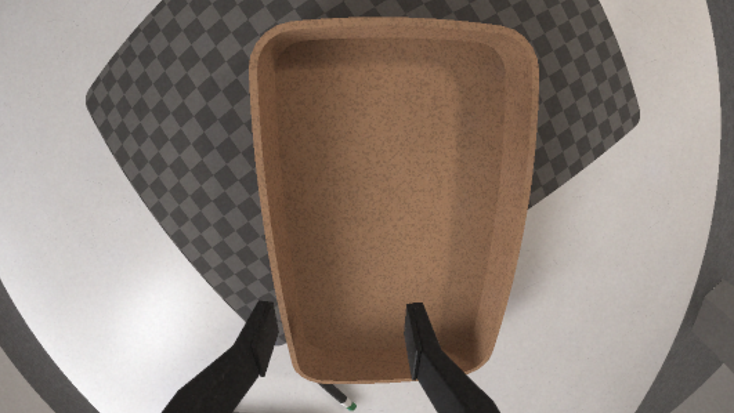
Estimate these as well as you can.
the tray at (391,185) z distance from camera	20 cm
depth margin the pen at (339,397) over the point at (101,239)	6 cm
distance between the pen at (339,397) and the tray at (391,185)	22 cm
